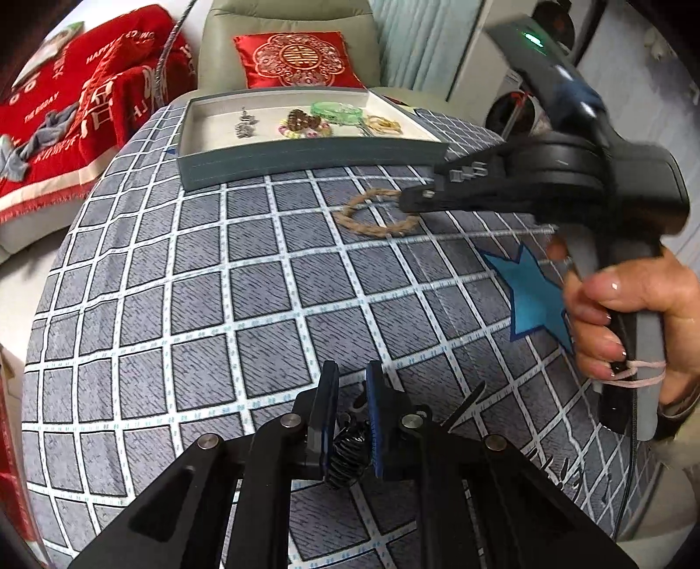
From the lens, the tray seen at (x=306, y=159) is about twenty-two centimetres away.
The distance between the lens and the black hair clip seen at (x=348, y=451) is ten centimetres.
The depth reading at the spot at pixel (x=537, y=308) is twenty centimetres.
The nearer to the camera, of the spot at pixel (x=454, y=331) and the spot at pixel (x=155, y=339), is the spot at pixel (x=155, y=339).
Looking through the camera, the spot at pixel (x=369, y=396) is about ten centimetres away.
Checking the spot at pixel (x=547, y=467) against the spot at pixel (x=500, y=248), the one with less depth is the spot at pixel (x=547, y=467).
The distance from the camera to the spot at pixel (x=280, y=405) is twelve centimetres.
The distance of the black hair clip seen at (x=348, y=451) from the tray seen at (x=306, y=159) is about twenty-three centimetres.
